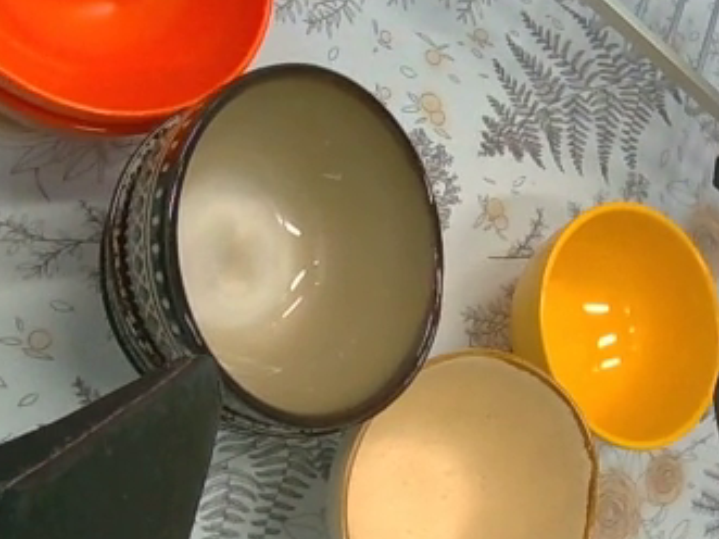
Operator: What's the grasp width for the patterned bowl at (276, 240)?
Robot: 11.2 cm.
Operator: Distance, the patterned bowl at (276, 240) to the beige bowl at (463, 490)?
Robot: 14.0 cm.
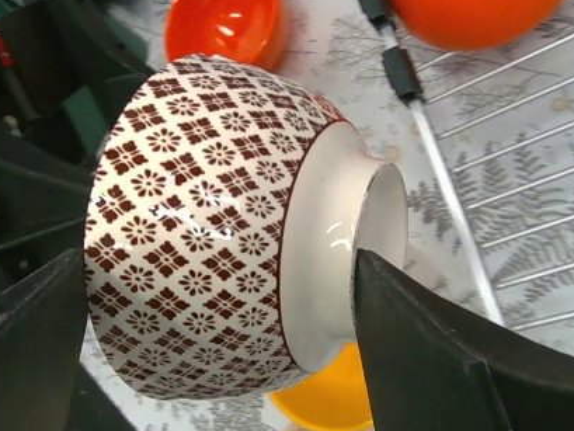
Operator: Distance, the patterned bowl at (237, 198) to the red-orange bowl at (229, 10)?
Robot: 36.7 cm.
